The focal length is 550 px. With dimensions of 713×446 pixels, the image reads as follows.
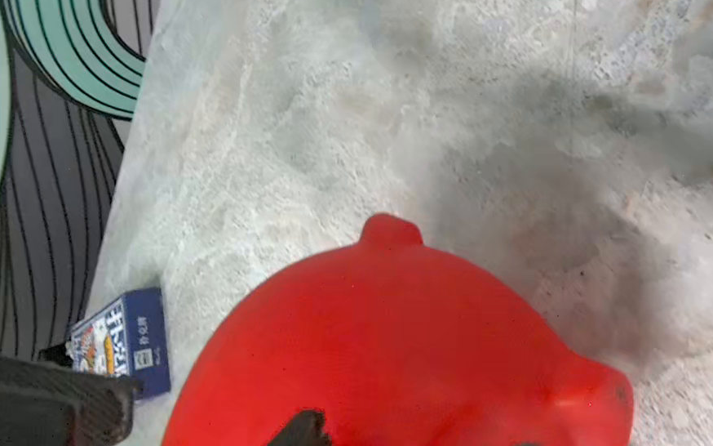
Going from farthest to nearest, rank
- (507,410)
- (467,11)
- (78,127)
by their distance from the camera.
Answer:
1. (78,127)
2. (467,11)
3. (507,410)

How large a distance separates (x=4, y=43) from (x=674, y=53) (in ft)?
1.521

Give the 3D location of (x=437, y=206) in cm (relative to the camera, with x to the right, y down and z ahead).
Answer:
(3.1, -0.6, 20.8)

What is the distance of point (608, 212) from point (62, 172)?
46.7 centimetres

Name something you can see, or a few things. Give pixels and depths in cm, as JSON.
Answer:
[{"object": "small blue box", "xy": [122, 342], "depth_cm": 38.9}]

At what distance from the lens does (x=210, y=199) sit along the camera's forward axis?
345 millimetres

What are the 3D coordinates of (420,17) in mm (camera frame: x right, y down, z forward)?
(26, -77, 215)

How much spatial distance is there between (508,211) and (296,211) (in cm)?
12.3

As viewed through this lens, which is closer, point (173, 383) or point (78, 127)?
point (173, 383)

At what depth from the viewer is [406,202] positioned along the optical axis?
0.220m

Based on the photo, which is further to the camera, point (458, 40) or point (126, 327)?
point (126, 327)

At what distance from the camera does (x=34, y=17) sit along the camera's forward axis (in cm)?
45.6

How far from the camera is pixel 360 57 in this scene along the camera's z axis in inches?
9.57

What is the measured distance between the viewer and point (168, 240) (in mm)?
388

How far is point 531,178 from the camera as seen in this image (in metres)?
0.175

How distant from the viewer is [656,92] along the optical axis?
140 millimetres

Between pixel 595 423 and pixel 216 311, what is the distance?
245mm

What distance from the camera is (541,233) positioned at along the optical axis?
6.80 inches
